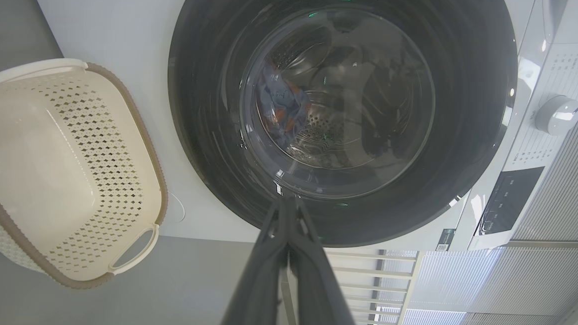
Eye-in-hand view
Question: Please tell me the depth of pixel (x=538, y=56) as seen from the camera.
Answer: 0.281 metres

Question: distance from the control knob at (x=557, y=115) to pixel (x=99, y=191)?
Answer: 0.754 metres

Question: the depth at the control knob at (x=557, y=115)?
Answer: 0.303 metres

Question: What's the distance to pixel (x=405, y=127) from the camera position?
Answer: 0.356 metres

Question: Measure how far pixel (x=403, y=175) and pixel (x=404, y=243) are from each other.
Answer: 0.175 metres

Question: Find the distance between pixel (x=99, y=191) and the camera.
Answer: 0.466 metres

